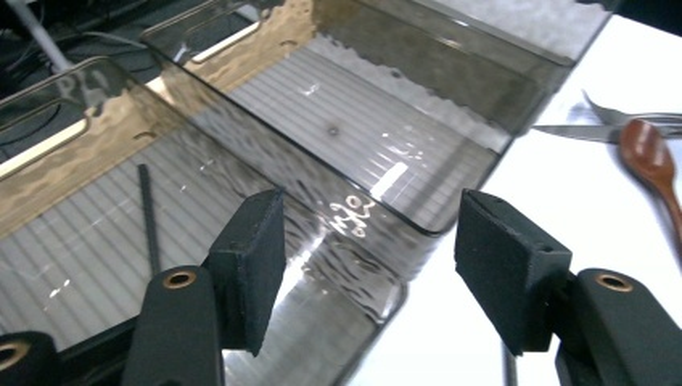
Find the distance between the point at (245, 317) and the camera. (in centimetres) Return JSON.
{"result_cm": 7.3}
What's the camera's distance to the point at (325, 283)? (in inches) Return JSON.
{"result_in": 9.3}
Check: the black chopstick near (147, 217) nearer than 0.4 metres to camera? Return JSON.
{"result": true}
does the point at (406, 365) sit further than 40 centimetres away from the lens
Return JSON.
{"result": false}
